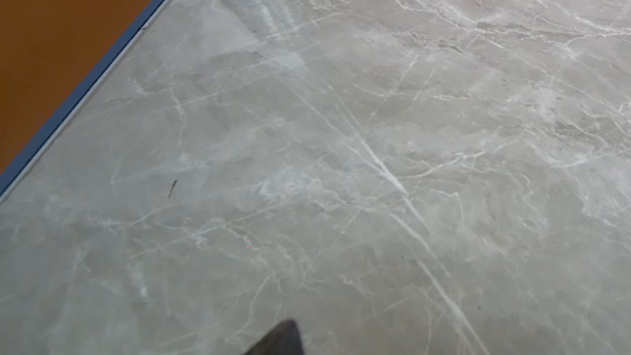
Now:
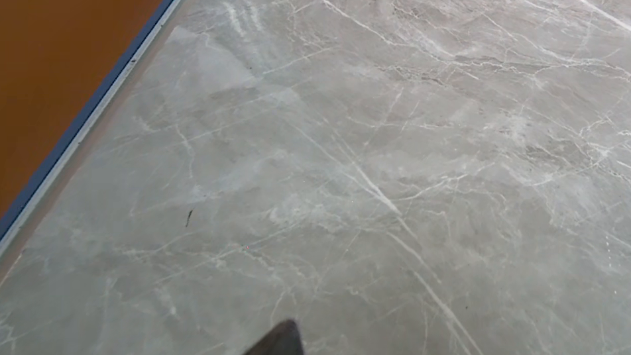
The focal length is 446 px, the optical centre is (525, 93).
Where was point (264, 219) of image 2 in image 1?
[254, 193]
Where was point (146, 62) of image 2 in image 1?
[148, 24]
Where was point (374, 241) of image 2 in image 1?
[375, 223]
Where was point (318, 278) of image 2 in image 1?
[308, 263]
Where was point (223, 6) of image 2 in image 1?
out of view
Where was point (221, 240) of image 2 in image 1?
[204, 214]
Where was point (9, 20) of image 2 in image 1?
out of view
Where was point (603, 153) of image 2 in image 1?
out of view
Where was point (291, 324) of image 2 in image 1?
on the gripper
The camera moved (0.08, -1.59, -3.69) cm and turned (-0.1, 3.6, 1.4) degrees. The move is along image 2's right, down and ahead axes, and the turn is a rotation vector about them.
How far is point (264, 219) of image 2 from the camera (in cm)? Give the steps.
Match in image 1: (254, 193)
Lens distortion: small, but non-square pixels can throw off triangulation
Estimated depth ≈ 23.1 cm
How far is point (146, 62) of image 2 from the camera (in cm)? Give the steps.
Match in image 1: (148, 24)
Lens distortion: small
Corrected for the turn = (148, 24) rotated by (0.1, -3.6, -1.4) degrees = (95, 29)
Shift in x = 95 - 146 = -51 px
Pixels from centre = 95 - 525 = -430 px
Depth = (focal length * move right - pixels from centre * move ahead) / shift = (446 * 0.08 - (-430) * (-3.69)) / (-51) = (35.68 - 1586.7) / (-51) = -1551.02 / (-51) = 30.4 cm
